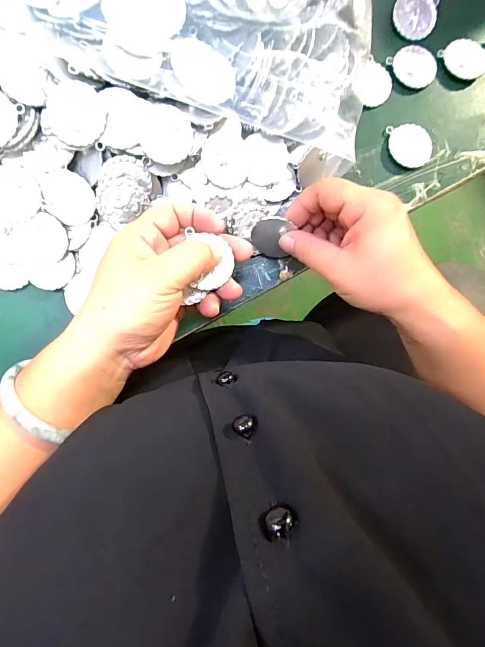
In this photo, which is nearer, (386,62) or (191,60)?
(191,60)

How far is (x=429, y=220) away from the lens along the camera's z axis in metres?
1.094

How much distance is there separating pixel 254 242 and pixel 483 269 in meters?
1.068

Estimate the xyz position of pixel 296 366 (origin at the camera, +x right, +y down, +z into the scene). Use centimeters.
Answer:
(3.2, 2.6, 21.5)

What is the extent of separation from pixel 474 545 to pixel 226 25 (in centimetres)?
34.0

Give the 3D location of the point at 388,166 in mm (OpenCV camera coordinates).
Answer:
(122, -131, 309)

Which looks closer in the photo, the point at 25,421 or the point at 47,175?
the point at 25,421

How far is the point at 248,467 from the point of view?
14.6cm

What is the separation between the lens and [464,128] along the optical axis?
0.317 metres

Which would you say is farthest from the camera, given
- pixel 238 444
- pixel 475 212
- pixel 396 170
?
pixel 475 212

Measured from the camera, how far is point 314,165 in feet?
0.936

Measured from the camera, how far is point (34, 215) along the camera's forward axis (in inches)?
10.16

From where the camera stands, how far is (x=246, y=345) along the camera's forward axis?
304 millimetres

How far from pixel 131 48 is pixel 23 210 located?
13.3cm

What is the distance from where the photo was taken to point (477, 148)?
0.317 m

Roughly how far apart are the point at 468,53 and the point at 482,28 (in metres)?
0.029

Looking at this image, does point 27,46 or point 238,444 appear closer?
point 238,444

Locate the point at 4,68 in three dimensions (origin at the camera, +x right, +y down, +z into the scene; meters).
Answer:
(-0.154, -0.165, 0.232)

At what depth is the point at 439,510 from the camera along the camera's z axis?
0.136 meters

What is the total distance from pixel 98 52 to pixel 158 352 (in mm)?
202

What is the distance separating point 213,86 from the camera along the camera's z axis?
25.8 centimetres

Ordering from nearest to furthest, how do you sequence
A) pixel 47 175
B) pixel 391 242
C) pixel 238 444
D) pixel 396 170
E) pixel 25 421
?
pixel 238 444
pixel 25 421
pixel 391 242
pixel 47 175
pixel 396 170

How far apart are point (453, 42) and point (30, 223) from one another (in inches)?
14.81
